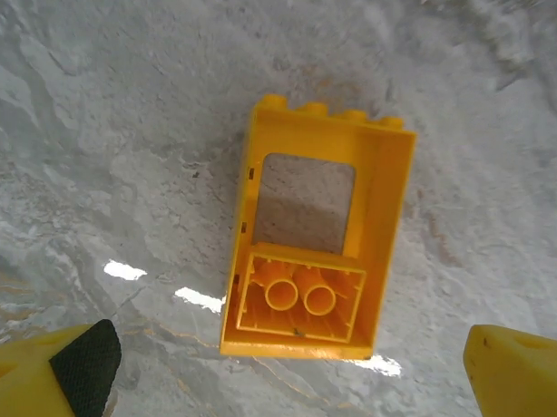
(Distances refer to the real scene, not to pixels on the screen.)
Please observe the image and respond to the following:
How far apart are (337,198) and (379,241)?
30 millimetres

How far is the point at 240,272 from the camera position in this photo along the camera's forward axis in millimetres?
146

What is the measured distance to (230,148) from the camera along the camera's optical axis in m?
0.160

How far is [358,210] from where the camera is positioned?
0.553 ft

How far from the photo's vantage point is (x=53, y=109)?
0.493 feet

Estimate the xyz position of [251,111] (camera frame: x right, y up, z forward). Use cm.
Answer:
(-1.2, 4.3, 15.9)

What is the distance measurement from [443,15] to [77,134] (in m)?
0.172

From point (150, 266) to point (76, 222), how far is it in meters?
0.037

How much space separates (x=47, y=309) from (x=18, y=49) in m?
0.112

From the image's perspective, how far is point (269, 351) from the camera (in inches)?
5.56

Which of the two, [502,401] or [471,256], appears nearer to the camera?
[502,401]

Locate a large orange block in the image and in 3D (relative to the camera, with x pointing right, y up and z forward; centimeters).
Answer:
(300, 305), at (1.0, -4.2, 15.2)

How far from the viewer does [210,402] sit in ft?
0.582

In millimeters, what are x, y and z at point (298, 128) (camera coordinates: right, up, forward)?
(9, 36, 159)

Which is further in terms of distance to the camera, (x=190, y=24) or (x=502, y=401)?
(x=190, y=24)

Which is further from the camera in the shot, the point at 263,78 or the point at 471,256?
the point at 471,256

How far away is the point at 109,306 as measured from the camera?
16.5 cm

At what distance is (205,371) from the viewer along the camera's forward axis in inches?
6.88
